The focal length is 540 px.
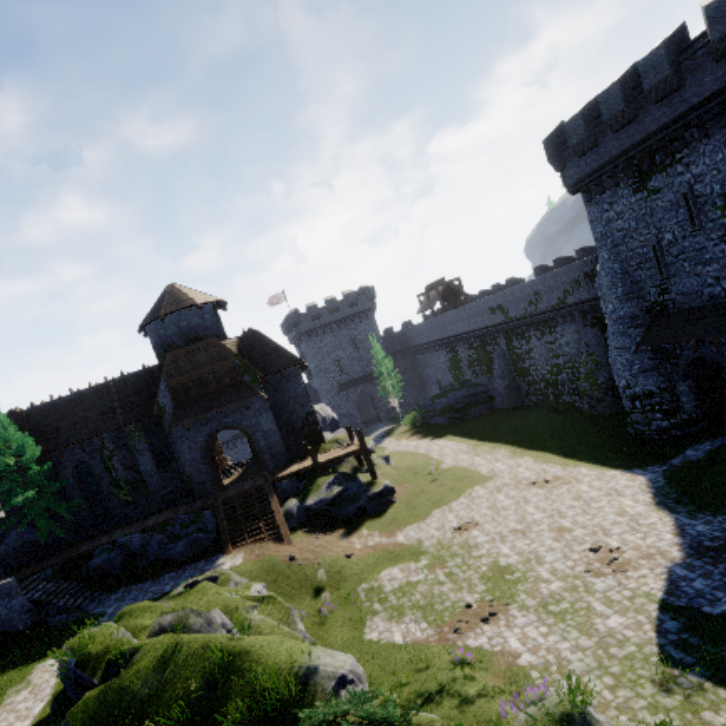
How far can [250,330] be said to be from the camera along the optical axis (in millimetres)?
37596

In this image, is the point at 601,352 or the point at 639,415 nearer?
the point at 639,415

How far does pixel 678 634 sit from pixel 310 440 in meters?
25.5

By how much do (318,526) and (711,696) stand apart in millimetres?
18971

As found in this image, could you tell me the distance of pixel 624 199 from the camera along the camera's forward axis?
28.6 metres

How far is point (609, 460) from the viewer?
28239 mm

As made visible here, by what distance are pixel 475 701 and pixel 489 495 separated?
16.0 meters

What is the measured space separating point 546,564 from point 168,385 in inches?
898

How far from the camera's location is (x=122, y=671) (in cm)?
1231

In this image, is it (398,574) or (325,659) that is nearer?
(325,659)

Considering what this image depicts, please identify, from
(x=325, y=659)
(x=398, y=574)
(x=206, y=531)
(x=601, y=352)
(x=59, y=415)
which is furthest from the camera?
(x=601, y=352)

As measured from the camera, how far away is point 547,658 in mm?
13910

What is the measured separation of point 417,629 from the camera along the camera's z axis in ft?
56.1

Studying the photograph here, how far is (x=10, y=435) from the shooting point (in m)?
29.3

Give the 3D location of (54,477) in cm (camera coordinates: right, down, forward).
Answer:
(-1985, 744, 3206)

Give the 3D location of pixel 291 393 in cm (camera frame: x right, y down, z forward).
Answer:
(-494, 231, 3609)

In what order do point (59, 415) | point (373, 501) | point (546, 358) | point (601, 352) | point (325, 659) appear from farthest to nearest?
1. point (546, 358)
2. point (601, 352)
3. point (59, 415)
4. point (373, 501)
5. point (325, 659)

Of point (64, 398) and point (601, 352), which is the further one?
point (601, 352)

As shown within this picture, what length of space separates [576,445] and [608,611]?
18.2m

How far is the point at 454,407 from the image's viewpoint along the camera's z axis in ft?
177

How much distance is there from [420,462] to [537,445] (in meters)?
8.61

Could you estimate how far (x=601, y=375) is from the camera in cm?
3761

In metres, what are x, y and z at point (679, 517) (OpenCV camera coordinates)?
(11.33, 5.73, 19.88)
